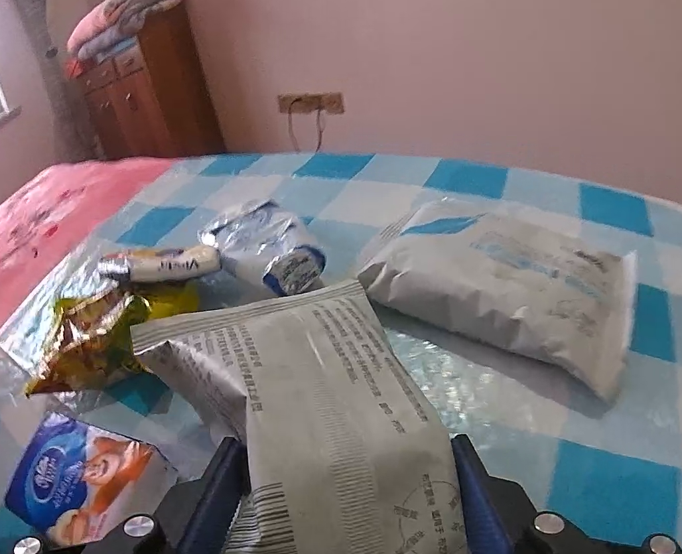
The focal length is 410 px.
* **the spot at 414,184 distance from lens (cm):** 30
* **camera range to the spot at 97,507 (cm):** 11
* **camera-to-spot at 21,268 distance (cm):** 62
